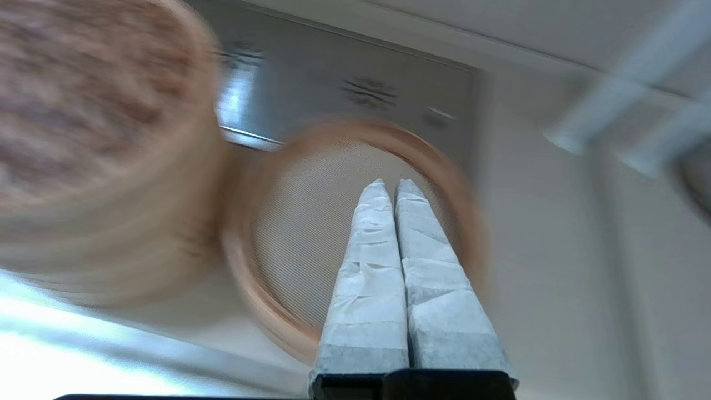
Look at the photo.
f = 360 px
From the lens, the surface at x=304, y=162 is about 35.9 cm away.
